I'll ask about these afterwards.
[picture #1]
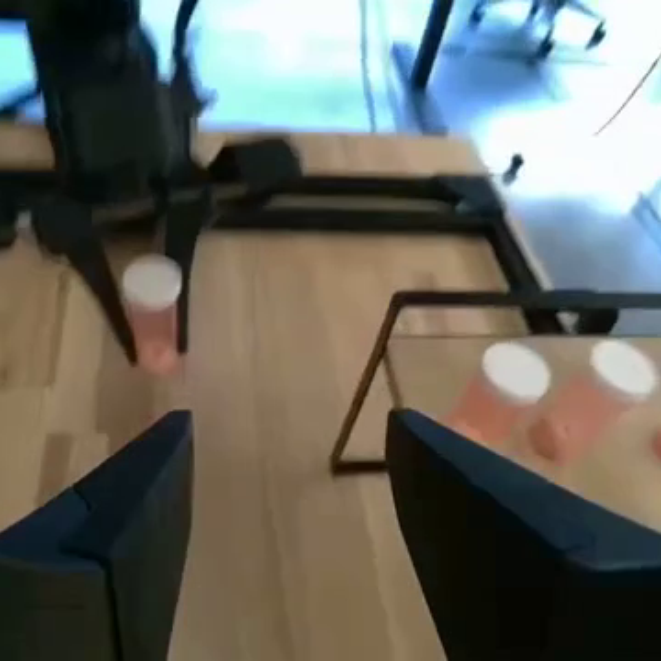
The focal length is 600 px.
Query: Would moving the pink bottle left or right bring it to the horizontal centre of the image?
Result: left
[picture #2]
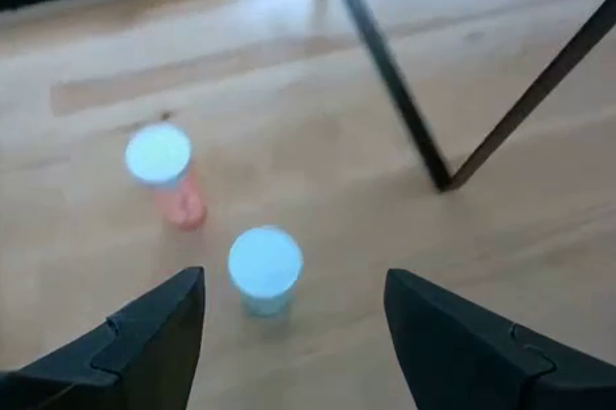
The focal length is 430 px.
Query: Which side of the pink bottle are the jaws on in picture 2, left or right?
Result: right
